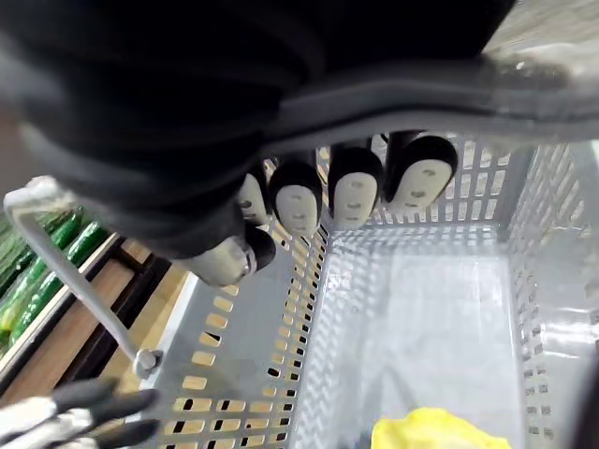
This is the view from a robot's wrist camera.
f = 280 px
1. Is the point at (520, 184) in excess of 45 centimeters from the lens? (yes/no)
no
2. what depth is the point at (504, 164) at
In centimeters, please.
26.9 centimeters
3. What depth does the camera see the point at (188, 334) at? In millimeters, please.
207 millimeters
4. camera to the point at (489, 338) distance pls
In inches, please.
11.2 inches
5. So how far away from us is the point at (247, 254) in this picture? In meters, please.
0.100 meters
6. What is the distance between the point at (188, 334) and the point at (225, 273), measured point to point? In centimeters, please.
13.6 centimeters
